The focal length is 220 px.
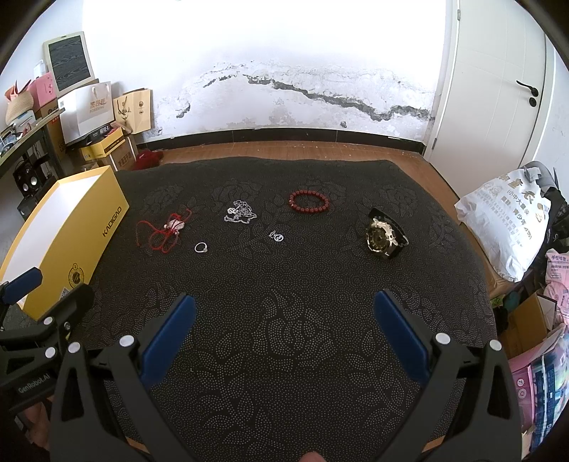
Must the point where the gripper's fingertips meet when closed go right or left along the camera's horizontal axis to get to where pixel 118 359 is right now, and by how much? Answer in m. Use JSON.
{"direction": "left", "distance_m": 0.061}

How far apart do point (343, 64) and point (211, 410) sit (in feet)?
5.743

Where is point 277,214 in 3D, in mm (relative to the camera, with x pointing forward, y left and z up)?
(366, 13, 32)

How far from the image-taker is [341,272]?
290 mm

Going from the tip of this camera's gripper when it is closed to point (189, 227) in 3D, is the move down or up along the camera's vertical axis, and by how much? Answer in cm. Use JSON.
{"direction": "up", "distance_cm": 4.6}

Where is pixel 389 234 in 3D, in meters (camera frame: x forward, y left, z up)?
(0.277, -0.144, -0.002)

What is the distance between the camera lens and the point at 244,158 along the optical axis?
505 millimetres

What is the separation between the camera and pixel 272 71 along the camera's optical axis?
3.926 feet

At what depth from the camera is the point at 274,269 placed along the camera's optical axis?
0.292 m

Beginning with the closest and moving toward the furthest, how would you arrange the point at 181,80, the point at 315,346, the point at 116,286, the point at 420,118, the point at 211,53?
the point at 315,346, the point at 116,286, the point at 211,53, the point at 181,80, the point at 420,118

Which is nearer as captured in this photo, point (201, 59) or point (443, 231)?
point (443, 231)

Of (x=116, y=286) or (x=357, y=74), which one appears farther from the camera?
(x=357, y=74)

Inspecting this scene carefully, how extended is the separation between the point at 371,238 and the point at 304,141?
57.88 inches

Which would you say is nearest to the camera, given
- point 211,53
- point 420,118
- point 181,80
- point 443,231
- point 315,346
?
point 315,346

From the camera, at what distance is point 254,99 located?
134.5cm

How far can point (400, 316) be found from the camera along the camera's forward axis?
0.271 ft

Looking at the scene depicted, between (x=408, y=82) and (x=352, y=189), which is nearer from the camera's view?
(x=352, y=189)

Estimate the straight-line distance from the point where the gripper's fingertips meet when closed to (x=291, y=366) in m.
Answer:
0.133

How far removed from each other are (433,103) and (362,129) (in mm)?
711

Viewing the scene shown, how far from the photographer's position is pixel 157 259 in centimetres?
29.7

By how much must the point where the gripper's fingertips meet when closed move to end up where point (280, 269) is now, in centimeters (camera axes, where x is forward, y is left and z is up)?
(16.3, 0.8, -1.3)

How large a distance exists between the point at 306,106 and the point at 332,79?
295 millimetres

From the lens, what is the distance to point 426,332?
0.069 metres

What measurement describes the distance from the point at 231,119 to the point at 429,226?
1.546 metres

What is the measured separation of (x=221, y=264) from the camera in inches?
11.64

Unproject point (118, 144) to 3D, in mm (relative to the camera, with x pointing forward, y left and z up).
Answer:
(1083, 1154, 613)

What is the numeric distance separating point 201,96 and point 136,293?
1560 millimetres
